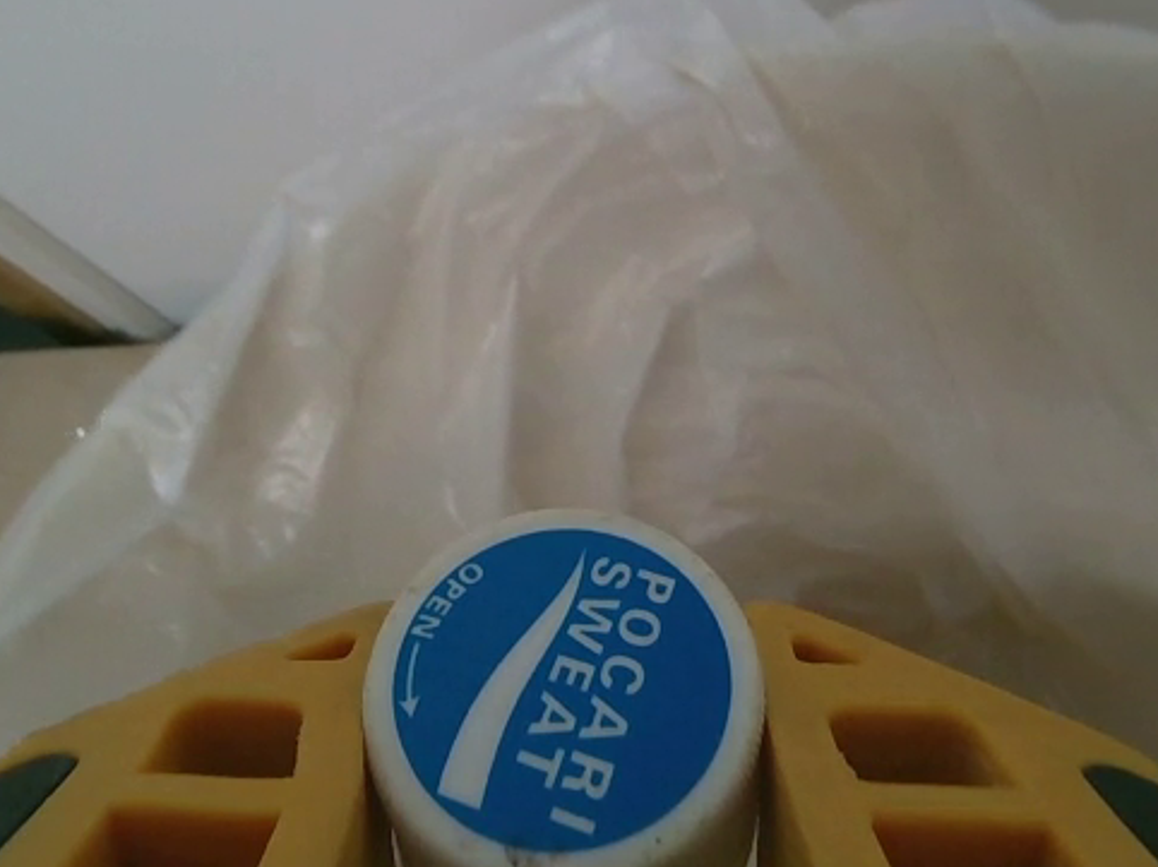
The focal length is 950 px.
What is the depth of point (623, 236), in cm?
18.3
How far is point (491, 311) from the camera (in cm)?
18.8
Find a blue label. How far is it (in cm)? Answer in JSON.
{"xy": [565, 676], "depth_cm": 7.2}
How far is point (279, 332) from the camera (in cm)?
16.8
